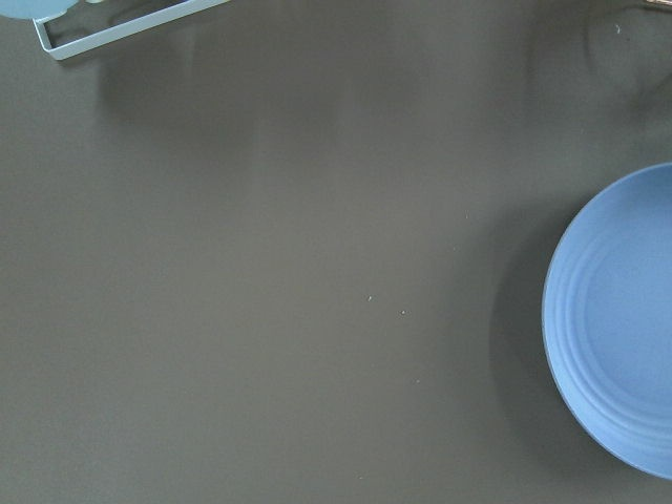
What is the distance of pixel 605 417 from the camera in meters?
0.354

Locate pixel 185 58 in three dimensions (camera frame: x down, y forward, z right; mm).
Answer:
(-148, 368, -114)

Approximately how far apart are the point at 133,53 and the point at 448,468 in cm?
38.9

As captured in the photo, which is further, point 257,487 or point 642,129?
point 642,129

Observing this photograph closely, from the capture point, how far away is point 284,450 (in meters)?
0.356

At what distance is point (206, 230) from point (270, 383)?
12.3 cm

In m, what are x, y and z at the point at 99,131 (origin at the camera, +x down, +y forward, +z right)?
(-0.092, 0.363, -0.177)

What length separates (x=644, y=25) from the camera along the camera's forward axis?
38.1 centimetres

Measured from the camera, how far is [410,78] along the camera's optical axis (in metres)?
0.373

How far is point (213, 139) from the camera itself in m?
0.366

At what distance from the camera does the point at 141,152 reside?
0.364m

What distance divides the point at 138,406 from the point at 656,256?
0.404 metres

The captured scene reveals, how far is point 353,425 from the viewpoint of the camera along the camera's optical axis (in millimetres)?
359

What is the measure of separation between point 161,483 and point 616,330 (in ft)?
1.166

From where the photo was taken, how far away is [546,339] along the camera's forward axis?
343 mm

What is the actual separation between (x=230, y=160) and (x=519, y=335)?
9.99 inches

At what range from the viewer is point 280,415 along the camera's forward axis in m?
0.357

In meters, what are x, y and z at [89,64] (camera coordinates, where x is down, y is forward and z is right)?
(-0.143, 0.366, -0.185)

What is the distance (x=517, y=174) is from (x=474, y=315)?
0.368ft
